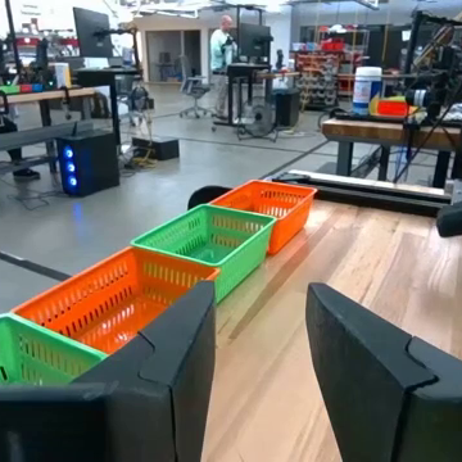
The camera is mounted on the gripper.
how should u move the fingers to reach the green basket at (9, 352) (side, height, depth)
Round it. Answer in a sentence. The TCP reaches the green basket at (9, 352) after a tool-frame translation of 18 centimetres left, 14 centimetres down and 17 centimetres forward.
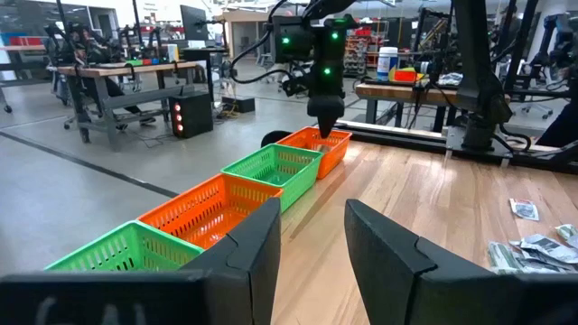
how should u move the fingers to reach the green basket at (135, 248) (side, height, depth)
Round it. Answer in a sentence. The TCP reaches the green basket at (135, 248) after a tool-frame translation of 18 centimetres left, 14 centimetres down and 17 centimetres forward.
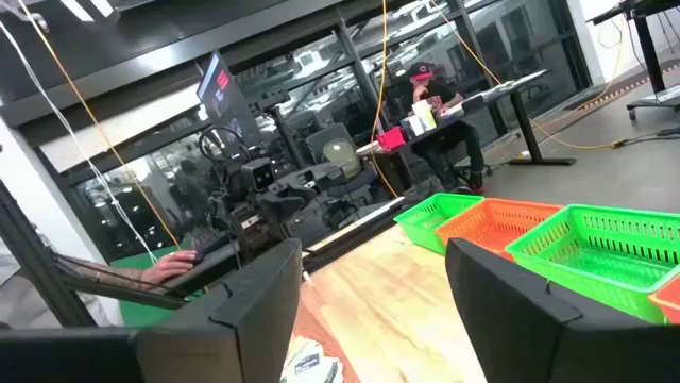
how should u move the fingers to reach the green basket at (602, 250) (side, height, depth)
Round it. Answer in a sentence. The TCP reaches the green basket at (602, 250) after a tool-frame translation of 28 centimetres right, 15 centimetres down and 25 centimetres forward.
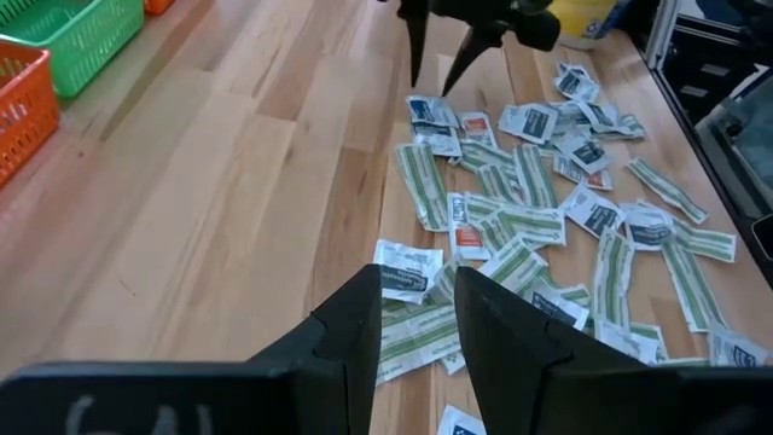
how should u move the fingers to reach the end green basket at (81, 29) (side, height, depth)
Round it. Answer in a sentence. The TCP reaches the end green basket after a tool-frame translation of 25 centimetres left, 9 centimetres up and 23 centimetres forward.
